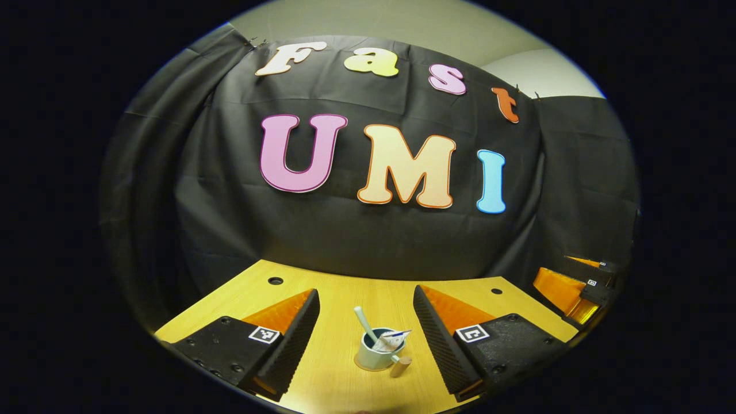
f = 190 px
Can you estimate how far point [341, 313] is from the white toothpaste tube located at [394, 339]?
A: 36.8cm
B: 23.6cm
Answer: B
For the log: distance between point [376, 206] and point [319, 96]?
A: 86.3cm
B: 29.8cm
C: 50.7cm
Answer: C
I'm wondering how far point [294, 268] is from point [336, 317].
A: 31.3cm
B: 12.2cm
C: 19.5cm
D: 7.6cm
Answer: A
